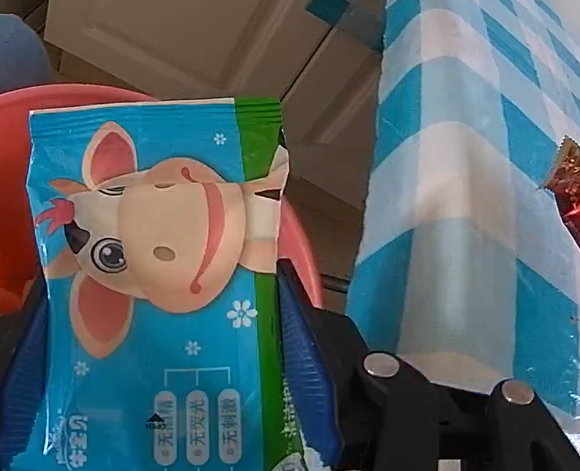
Input: Distance between the spot at pixel x=182, y=216 and the spot at pixel x=92, y=146 please
(Unit: inches)
Output: 1.3 inches
Input: How far away does the spot at pixel x=37, y=335 sit from the point where this was shot, in inches?
Output: 3.6 inches
Input: So how far away from us is the spot at pixel x=182, y=216 in this picture, in inches?
Output: 4.7 inches
Input: Along the viewing direction, how far away is the spot at pixel x=46, y=254, in inches?
Output: 4.1 inches
